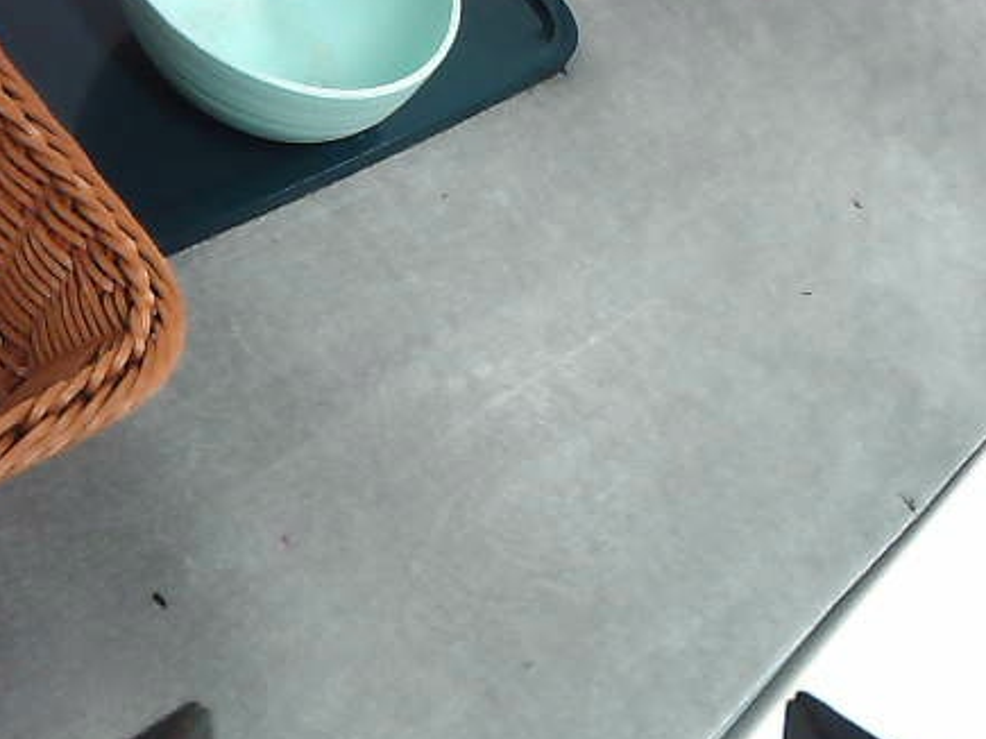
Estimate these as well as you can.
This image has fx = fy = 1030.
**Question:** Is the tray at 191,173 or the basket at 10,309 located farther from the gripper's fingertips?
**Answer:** the tray

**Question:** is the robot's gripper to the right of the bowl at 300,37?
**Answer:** yes

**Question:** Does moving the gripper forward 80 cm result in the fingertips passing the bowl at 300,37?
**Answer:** yes

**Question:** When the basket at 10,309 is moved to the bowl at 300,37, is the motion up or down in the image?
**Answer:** up

